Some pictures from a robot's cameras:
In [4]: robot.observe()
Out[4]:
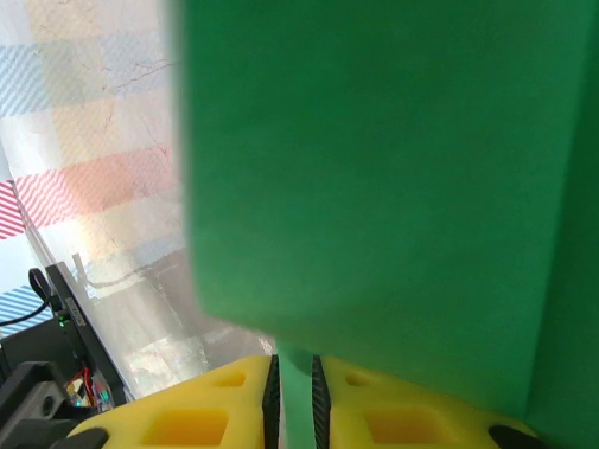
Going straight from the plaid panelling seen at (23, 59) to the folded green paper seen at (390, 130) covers 28.8 cm.
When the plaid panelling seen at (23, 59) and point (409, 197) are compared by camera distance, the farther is the plaid panelling seen at (23, 59).
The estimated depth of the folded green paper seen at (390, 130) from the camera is 6.3 cm.
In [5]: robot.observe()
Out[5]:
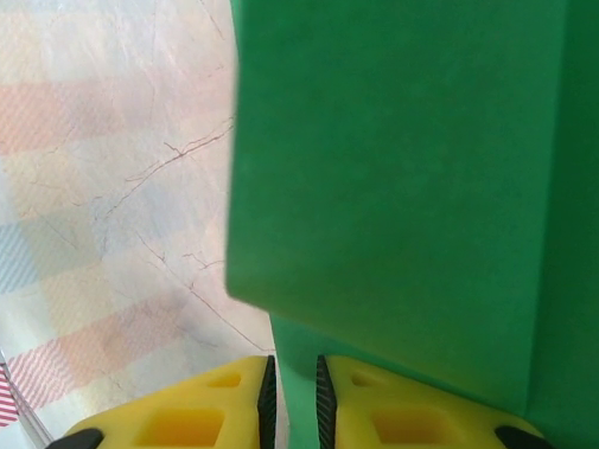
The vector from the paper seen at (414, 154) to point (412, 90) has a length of 0.8 cm.
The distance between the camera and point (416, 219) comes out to 6.5 cm.
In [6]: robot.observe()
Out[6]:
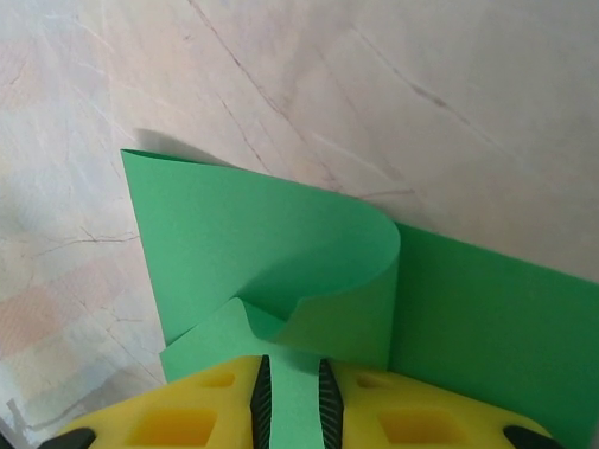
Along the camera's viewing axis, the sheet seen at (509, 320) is 6.5 cm out.
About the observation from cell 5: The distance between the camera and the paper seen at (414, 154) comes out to 6.2 cm.
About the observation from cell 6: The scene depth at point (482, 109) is 5.7 cm.
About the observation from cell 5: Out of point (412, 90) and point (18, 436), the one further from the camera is point (18, 436).
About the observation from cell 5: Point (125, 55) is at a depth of 11.9 cm.
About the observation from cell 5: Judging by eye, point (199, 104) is 10.1 cm from the camera.
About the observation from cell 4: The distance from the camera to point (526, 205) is 5.3 cm.
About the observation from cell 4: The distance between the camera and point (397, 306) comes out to 7.2 cm.
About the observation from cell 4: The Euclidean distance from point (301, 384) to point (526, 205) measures 6.7 cm.
